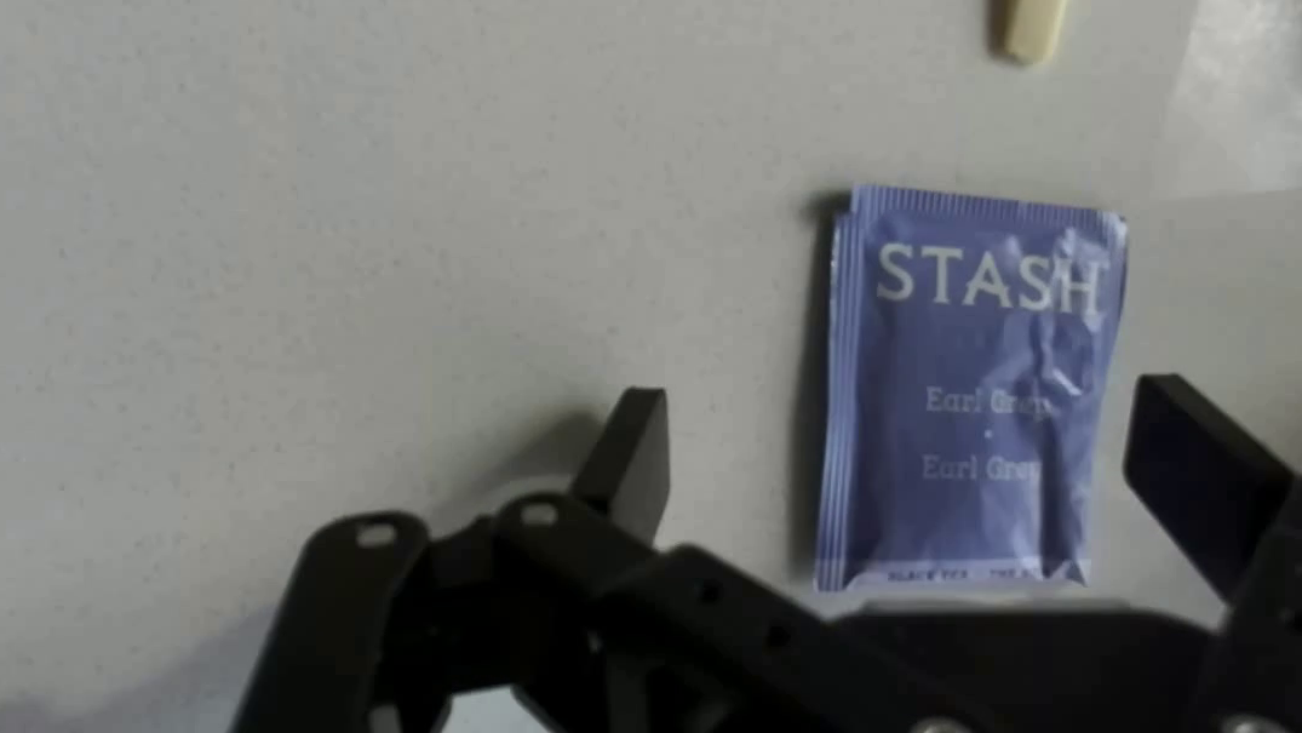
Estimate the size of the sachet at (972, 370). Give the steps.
Physical span: about 7.6 cm
Edges: (960, 583), (982, 197)
Apparent span = sqrt((982 - 960)^2 + (583 - 197)^2) = 387 px
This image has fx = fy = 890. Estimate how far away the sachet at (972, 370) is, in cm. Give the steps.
Depth = focal length * physical span / apparent span = 890 * 7.6 / 387 = 17.5 cm
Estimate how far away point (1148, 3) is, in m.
0.19
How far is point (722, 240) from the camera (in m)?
0.16
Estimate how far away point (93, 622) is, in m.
0.14
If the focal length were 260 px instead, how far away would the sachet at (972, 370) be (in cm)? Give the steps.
Depth = focal length * physical span / apparent span = 260 * 7.6 / 387 = 5.1 cm
